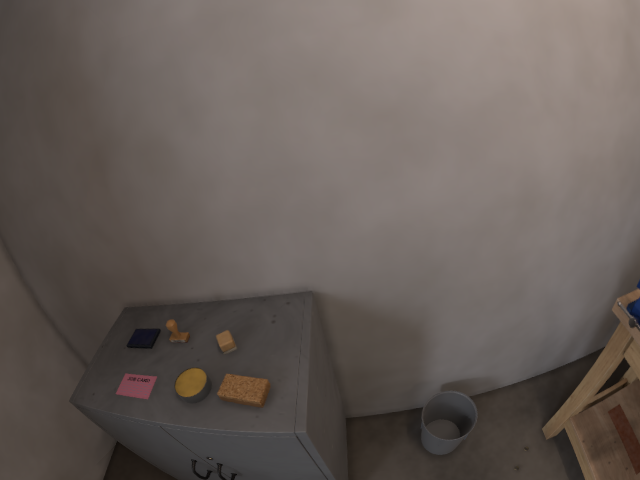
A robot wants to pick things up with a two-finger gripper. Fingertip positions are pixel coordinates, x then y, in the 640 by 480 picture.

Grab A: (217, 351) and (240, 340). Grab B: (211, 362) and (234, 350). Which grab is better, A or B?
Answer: A

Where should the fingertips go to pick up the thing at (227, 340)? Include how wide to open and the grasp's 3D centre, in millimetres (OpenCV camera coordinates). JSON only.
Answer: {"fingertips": [[218, 349], [237, 340]], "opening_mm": 60, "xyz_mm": [-245, 280, 737]}

